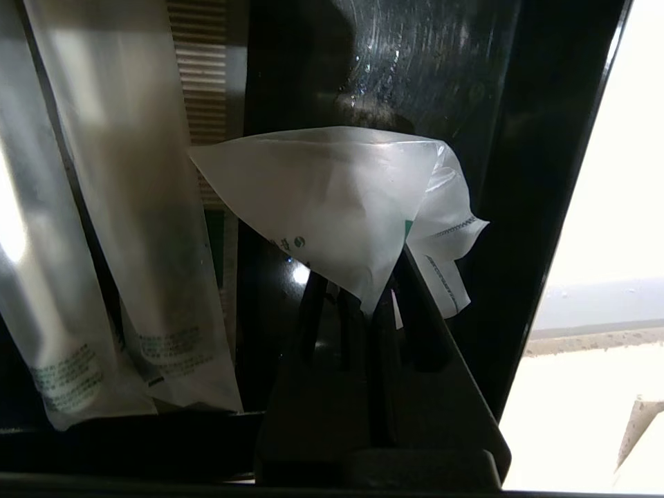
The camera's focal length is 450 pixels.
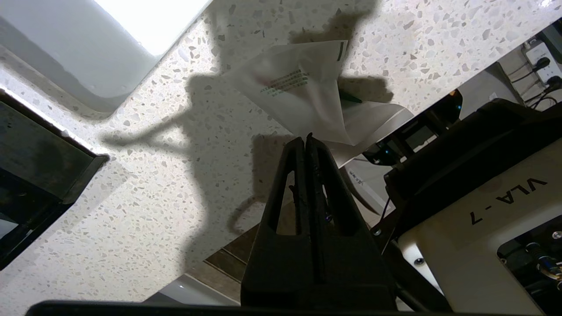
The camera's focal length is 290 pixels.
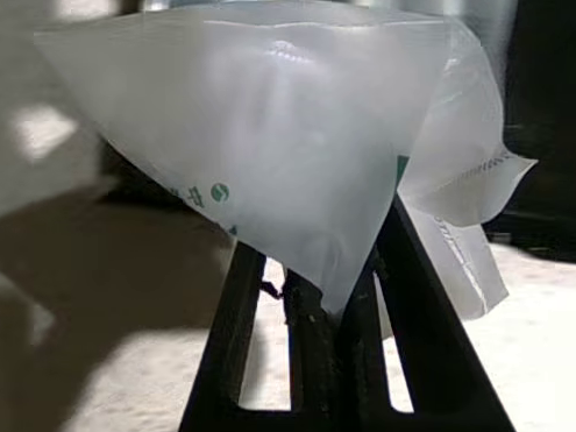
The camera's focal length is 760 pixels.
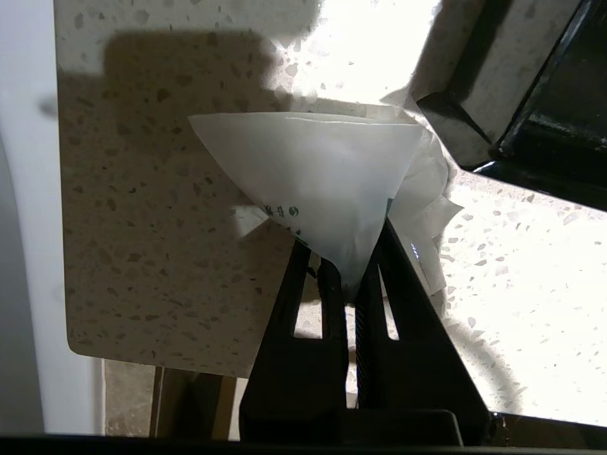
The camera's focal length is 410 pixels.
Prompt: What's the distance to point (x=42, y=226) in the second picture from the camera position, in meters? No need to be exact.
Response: 0.16

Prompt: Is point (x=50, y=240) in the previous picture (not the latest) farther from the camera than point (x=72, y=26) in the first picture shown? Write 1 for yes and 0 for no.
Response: 1

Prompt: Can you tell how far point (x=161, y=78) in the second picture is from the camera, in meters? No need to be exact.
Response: 0.17

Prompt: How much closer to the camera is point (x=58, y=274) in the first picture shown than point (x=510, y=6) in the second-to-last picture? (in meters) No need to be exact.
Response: 0.14

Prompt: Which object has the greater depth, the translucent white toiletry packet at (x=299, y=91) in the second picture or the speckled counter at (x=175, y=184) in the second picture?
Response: speckled counter

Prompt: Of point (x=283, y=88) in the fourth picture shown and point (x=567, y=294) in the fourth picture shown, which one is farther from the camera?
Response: point (x=567, y=294) in the fourth picture shown

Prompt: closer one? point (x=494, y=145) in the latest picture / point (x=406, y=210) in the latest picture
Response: point (x=494, y=145) in the latest picture

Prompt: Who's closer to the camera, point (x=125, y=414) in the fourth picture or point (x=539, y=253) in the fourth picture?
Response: point (x=539, y=253) in the fourth picture

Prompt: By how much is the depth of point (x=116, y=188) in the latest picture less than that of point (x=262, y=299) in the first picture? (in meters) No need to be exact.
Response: 0.04

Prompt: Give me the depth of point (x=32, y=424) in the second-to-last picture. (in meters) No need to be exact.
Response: 0.25

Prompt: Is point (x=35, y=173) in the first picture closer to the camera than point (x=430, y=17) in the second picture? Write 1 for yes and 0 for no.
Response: 1

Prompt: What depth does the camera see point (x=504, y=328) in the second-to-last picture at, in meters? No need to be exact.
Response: 0.29

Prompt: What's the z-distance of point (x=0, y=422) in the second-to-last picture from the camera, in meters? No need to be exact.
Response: 0.25

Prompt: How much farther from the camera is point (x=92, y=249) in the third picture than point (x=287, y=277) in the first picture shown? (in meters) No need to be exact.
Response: 0.08

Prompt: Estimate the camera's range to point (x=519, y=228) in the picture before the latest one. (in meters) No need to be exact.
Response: 0.27

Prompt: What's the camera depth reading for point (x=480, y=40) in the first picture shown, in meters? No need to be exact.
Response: 0.14

